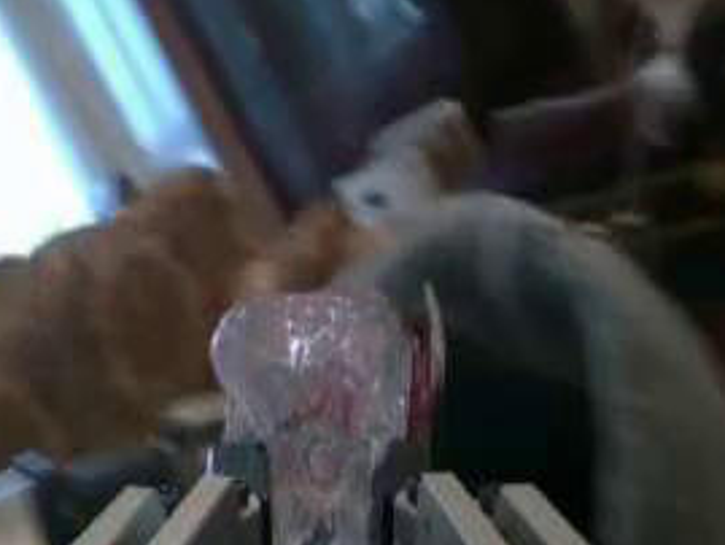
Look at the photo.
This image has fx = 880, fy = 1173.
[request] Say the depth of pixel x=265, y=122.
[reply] I'd say 3791 millimetres.
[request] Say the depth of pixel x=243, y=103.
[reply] I'd say 3861 millimetres.
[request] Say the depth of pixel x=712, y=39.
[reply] I'd say 1426 millimetres.
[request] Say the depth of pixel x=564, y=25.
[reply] I'd say 2830 millimetres.
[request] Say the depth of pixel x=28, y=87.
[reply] I'd say 3648 millimetres.
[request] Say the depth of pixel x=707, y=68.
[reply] I'd say 1457 millimetres.
